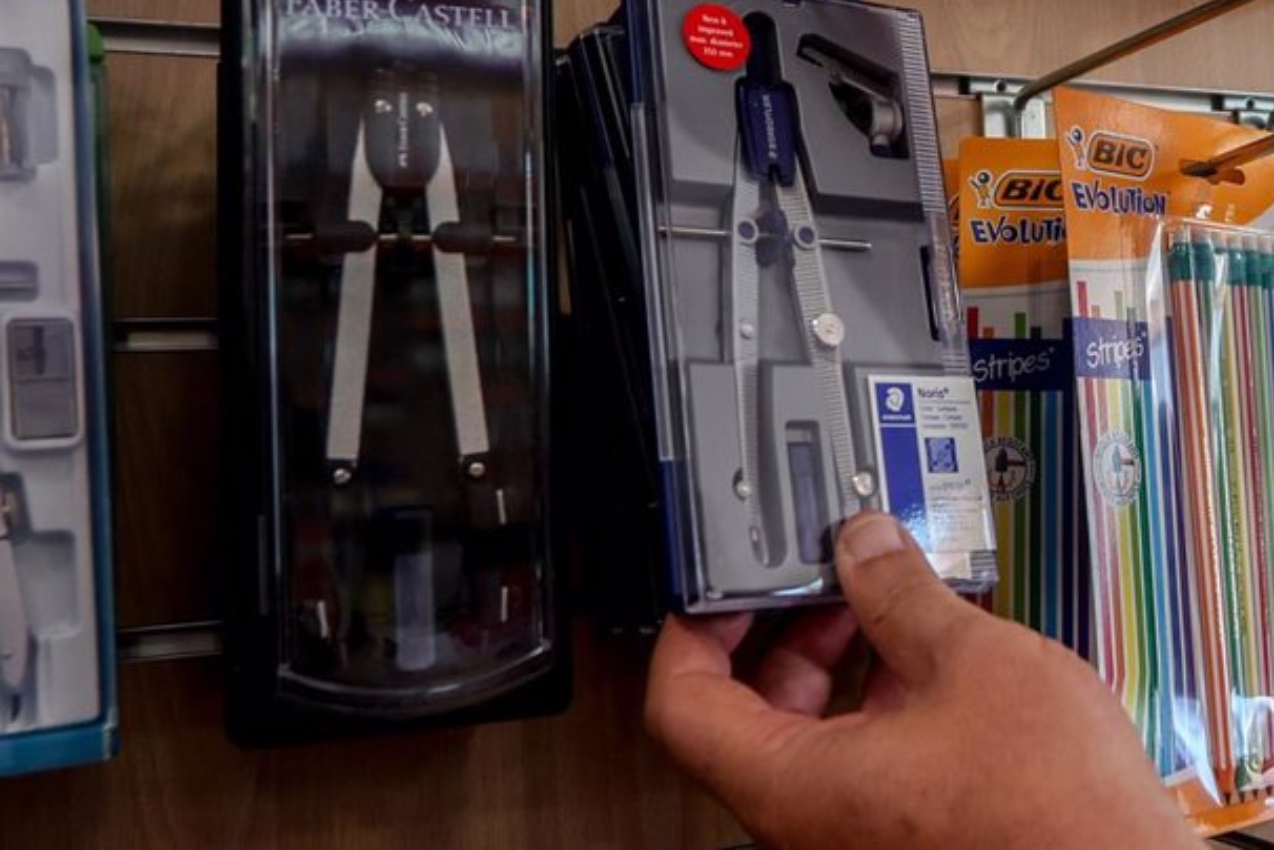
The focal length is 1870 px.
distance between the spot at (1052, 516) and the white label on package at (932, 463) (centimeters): 7.1
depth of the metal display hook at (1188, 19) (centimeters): 59.3
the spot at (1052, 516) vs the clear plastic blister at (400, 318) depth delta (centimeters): 7.4
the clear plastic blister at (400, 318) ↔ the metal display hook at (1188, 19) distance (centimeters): 27.4
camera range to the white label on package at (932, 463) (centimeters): 50.1
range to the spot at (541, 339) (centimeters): 49.6
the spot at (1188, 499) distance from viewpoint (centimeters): 55.2
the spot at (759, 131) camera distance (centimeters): 50.2
